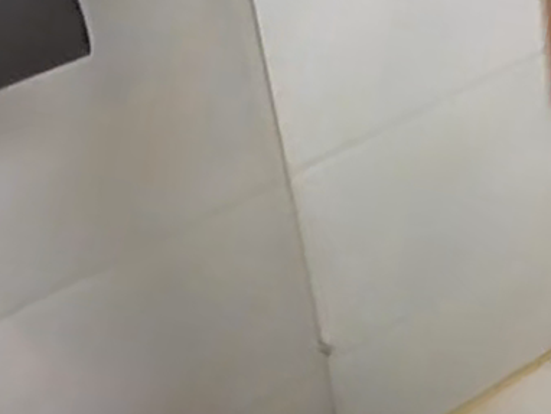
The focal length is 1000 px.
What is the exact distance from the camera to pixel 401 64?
2.638 feet

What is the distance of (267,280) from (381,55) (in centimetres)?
23.4

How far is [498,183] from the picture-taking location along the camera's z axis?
90.7 cm

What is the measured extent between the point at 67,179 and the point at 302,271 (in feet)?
0.898

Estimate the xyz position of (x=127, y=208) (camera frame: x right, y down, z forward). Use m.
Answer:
(-0.107, 0.000, 0.761)

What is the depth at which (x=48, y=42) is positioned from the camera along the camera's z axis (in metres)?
0.530

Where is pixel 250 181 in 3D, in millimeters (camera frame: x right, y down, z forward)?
(-19, -21, 802)

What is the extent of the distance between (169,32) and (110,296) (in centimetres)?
24.3

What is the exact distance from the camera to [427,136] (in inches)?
33.87

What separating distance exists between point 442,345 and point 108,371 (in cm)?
38.1

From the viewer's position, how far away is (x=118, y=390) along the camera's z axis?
0.911 metres

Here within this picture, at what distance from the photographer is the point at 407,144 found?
0.858 m

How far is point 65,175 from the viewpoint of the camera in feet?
2.334

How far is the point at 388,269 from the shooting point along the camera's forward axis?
95.2cm

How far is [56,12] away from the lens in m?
0.516

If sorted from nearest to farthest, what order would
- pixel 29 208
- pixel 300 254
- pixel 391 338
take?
pixel 29 208 → pixel 300 254 → pixel 391 338

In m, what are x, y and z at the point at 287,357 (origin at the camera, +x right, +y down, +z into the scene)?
(0.014, 0.145, 0.990)

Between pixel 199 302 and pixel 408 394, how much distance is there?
371 millimetres

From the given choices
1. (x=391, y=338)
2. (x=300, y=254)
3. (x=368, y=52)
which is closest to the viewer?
(x=368, y=52)

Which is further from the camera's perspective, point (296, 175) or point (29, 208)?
point (296, 175)

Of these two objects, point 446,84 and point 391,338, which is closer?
point 446,84

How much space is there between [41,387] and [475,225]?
402mm

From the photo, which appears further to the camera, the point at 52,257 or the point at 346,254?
the point at 346,254
